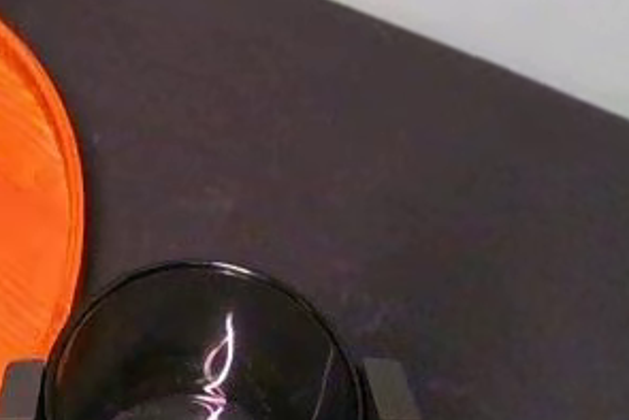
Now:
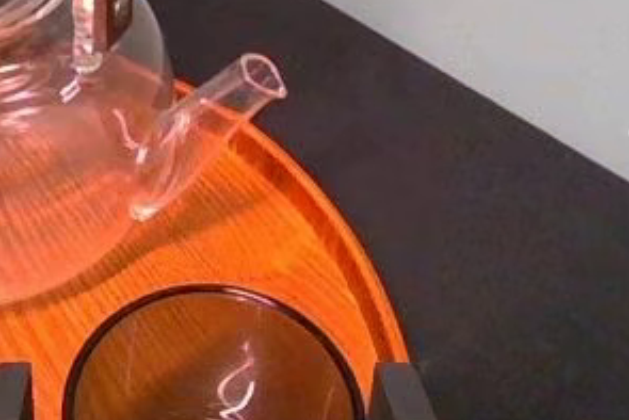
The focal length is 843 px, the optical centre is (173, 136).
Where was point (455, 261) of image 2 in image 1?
[125, 58]
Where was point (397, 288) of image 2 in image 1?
[75, 87]
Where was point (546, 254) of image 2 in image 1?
[203, 40]
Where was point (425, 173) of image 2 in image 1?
out of view
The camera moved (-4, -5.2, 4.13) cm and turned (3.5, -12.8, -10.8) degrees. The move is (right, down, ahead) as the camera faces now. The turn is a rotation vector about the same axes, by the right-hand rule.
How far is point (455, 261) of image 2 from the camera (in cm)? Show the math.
Same point in image 1: (125, 58)
Lens distortion: small
With the camera's turn undone = (125, 58) rotated by (-3.5, 12.8, 10.8) degrees = (324, 119)
Parallax in y = 119 − 261 = -142 px
Pixels from centre = 119 − 136 = -17 px
Depth = (focal length × move down − pixels from centre × move ahead) ÷ parallax = (843 × (-5.2) − (-17) × 4.13) ÷ (-142) = (-4383.6 − (-70.21)) ÷ (-142) = -4313.39 ÷ (-142) = 30.4 cm
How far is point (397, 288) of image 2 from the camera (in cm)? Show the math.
Same point in image 1: (75, 87)
Lens distortion: small
With the camera's turn undone = (75, 87) rotated by (-3.5, 12.8, 10.8) degrees = (269, 139)
Parallax in y = 139 − 288 = -149 px
Pixels from centre = 139 − 136 = 3 px
Depth = (focal length × move down − pixels from centre × move ahead) ÷ parallax = (843 × (-5.2) − 3 × 4.13) ÷ (-149) = (-4383.6 − 12.39) ÷ (-149) = -4395.99 ÷ (-149) = 29.5 cm
